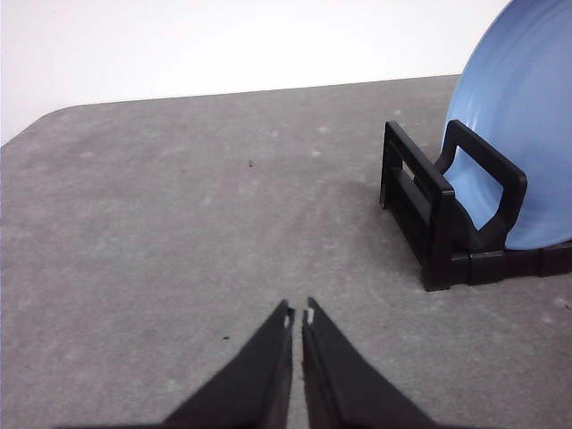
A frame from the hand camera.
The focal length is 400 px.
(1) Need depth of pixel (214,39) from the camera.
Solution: Around 66.0 cm
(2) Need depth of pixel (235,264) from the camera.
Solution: Around 32.2 cm
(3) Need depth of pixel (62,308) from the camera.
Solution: Around 29.4 cm
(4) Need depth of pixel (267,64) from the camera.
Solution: Around 68.4 cm
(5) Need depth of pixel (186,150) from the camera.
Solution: Around 51.4 cm
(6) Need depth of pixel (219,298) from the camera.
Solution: Around 29.2 cm
